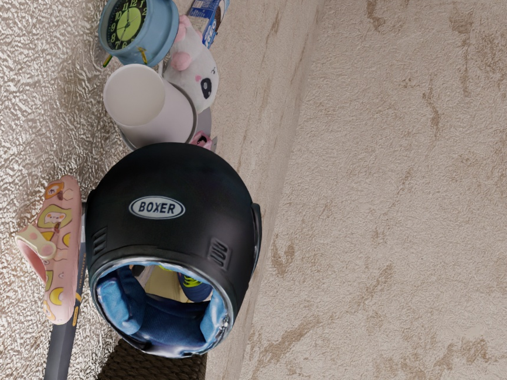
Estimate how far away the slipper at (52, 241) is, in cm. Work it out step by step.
Opposite edges: (65, 175), (52, 324)
Physical size across the view: about 18.9 cm
Size in pixels = sqrt((65 - 52)^2 + (324 - 175)^2) = 150 px
Focal length: about 540 px
Distance = focal length * physical size / size in pixels = 540 * 18.9 / 150 = 68.0 cm
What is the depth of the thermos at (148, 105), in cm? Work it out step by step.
Opposite edges: (104, 105), (190, 105)
Physical size across the view: about 12.7 cm
Size in pixels = 190 - 104 = 86 px
Distance = focal length * physical size / size in pixels = 540 * 12.7 / 86 = 79.7 cm
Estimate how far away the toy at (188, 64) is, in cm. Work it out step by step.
Opposite edges: (182, 15), (200, 113)
Physical size across the view: about 18.1 cm
Size in pixels = sqrt((200 - 182)^2 + (113 - 15)^2) = 100 px
Distance = focal length * physical size / size in pixels = 540 * 18.1 / 100 = 97.7 cm
